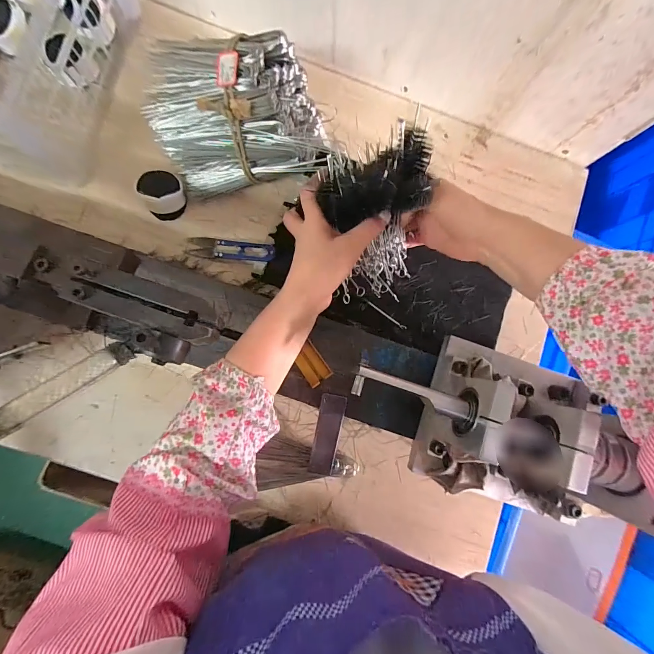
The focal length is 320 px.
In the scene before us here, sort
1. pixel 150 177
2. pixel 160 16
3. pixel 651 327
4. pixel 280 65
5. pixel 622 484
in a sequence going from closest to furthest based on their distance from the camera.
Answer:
1. pixel 651 327
2. pixel 622 484
3. pixel 280 65
4. pixel 150 177
5. pixel 160 16

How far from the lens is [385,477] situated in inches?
15.94

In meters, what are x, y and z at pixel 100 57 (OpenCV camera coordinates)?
(-0.279, -0.331, 0.394)

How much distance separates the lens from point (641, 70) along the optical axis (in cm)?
33.3

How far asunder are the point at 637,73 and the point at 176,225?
542 millimetres

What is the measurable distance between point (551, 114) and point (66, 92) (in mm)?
583

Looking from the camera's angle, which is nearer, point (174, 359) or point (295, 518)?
point (174, 359)

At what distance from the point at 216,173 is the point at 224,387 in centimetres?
28.3

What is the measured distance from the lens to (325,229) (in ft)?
0.98

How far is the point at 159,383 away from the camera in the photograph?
15.65 inches

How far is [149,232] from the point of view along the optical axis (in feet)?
1.33

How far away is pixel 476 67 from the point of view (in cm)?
38.1

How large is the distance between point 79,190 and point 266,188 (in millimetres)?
235

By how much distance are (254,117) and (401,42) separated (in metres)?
0.20

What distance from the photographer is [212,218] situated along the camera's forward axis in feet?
1.37

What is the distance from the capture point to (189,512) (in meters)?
0.23

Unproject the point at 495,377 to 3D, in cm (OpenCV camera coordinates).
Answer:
(16.8, 5.1, 31.9)

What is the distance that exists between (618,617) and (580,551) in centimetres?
10.2

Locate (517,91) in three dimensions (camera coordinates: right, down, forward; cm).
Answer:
(23.4, -29.0, 39.4)

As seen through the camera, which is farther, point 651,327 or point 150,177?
point 150,177

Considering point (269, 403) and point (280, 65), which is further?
point (280, 65)

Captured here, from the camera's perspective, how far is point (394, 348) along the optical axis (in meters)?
0.38

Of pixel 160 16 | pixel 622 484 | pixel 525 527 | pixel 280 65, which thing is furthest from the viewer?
pixel 525 527
